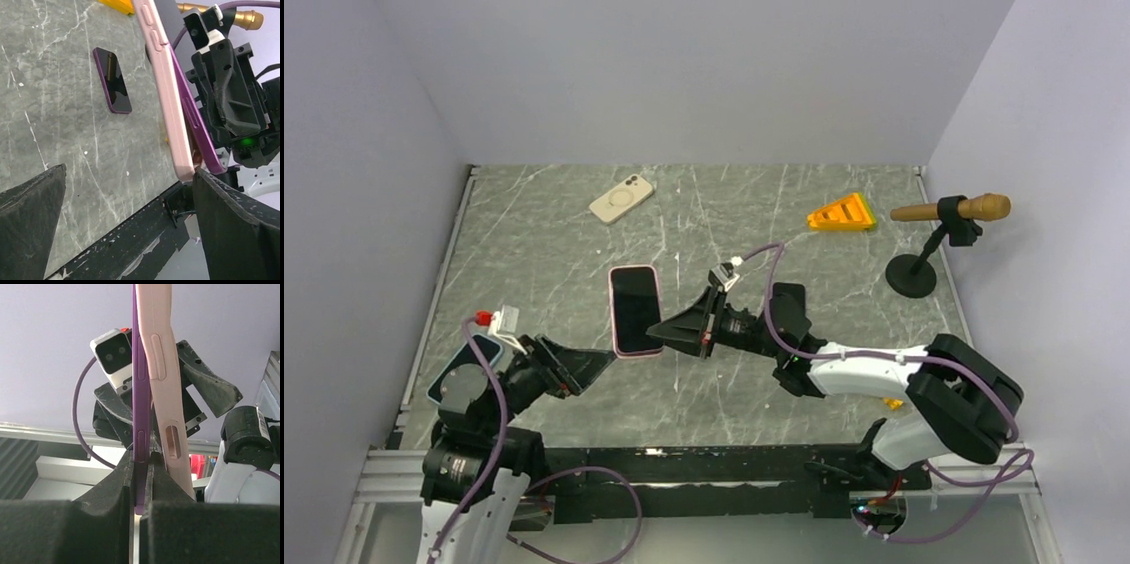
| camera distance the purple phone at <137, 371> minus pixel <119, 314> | -495 millimeters. |
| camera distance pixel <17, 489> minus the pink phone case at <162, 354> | 3592 millimeters. |
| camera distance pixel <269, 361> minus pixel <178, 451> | 495 millimeters. |
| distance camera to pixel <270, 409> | 572 millimeters. |
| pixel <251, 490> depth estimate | 660 millimeters. |
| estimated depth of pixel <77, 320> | 627 millimeters. |
